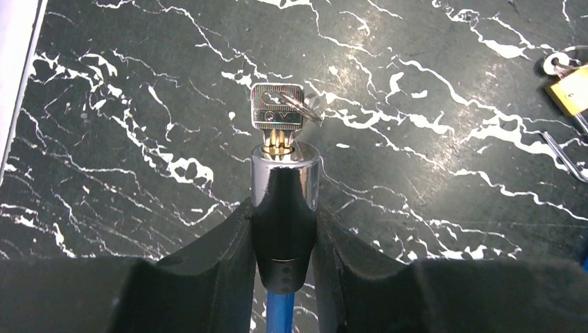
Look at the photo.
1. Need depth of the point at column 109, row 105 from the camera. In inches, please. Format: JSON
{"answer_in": 10.6}
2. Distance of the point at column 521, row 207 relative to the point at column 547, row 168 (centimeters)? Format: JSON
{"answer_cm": 3.4}
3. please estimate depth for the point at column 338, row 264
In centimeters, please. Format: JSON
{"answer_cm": 7.2}
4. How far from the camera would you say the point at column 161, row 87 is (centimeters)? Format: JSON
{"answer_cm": 25.8}
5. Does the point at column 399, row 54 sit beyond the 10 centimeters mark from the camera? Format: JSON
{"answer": true}
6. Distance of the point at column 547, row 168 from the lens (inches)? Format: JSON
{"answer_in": 8.7}
